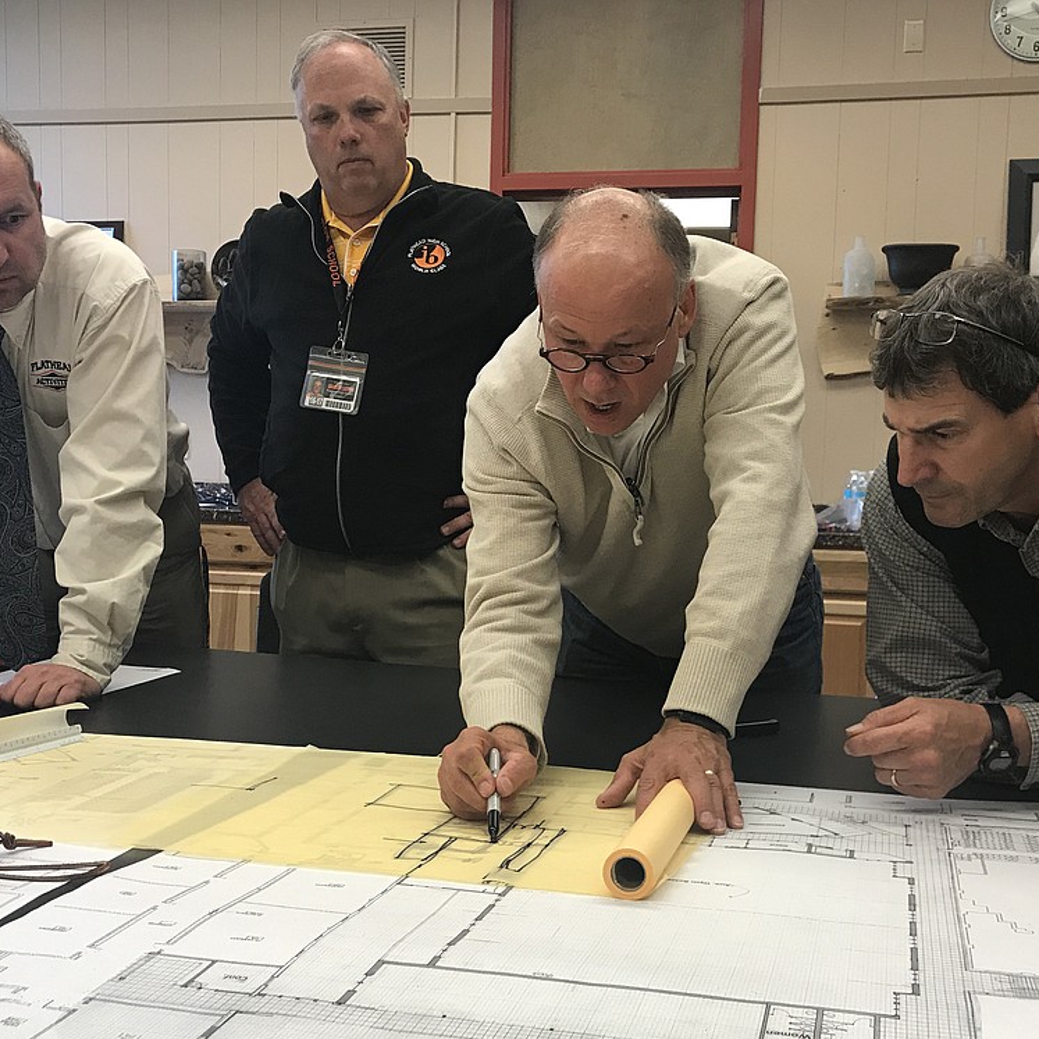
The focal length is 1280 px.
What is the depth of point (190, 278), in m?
4.639
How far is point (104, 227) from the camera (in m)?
4.820
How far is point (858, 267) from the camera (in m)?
4.113
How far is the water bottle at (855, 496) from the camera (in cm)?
418.8
